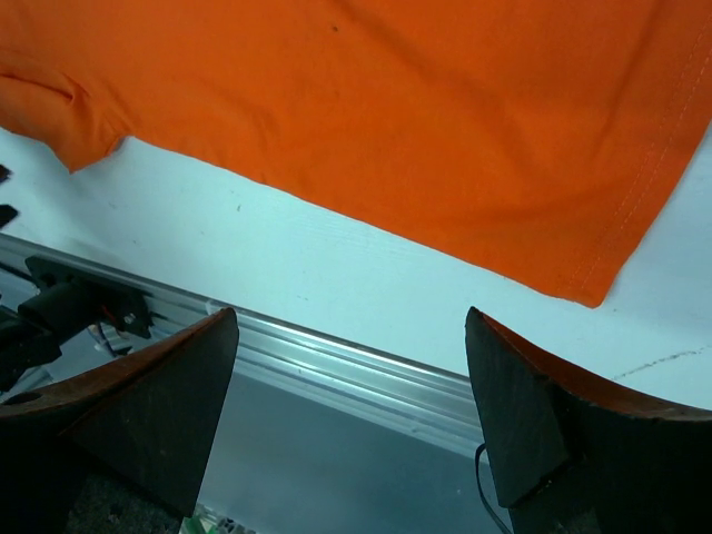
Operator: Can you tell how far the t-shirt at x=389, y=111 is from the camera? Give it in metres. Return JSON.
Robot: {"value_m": 0.254}
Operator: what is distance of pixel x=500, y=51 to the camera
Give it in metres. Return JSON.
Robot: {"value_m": 0.214}
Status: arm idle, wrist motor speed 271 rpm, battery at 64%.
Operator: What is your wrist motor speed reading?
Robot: 271 rpm
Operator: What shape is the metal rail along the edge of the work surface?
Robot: It is a long, straight bar with grooves running along its length.
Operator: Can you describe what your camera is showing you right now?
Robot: A piece of orange fabric, which looks like a garment, is spread over a white surface. Below it, a metal rail runs along the edge of the surface, with a black fixture attached at the left. My two dark gripper fingers reach in from the bottom corners.
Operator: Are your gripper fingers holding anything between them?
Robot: No, there is nothing held between my fingers.
